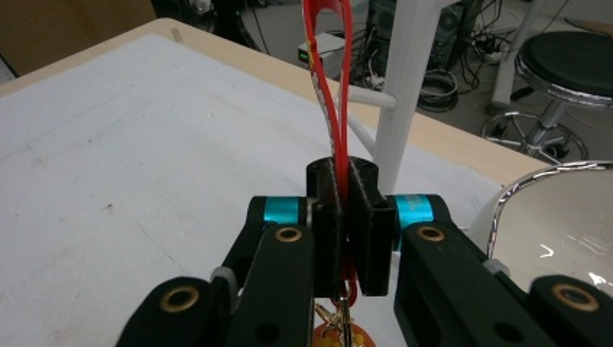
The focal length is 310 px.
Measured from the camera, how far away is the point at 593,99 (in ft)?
2.353

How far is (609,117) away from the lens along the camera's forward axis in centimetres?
127.8

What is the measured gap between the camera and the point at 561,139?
41.80 inches

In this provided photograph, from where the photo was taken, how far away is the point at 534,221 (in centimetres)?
20.1

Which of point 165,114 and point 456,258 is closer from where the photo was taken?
point 456,258

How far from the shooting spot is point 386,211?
7.8 cm

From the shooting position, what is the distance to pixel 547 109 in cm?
93.8

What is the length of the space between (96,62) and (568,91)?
98.3 centimetres

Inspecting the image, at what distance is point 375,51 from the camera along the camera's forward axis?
1.539m

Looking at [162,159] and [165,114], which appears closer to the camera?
[162,159]

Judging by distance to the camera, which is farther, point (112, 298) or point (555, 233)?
point (112, 298)

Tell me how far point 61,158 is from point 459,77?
161.7 centimetres

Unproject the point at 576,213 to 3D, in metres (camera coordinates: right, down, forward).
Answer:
(0.167, 0.024, 0.192)

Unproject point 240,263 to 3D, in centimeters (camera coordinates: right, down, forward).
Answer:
(-1.5, 2.1, 7.5)

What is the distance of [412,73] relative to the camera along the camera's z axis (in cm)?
15.9

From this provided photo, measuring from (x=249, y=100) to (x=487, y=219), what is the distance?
30.7cm

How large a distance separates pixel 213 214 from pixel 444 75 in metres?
1.443
